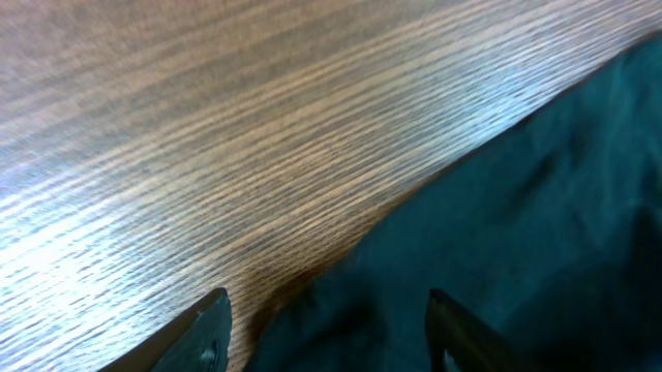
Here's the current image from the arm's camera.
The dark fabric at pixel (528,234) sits 129 mm from the camera.
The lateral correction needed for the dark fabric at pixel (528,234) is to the right.
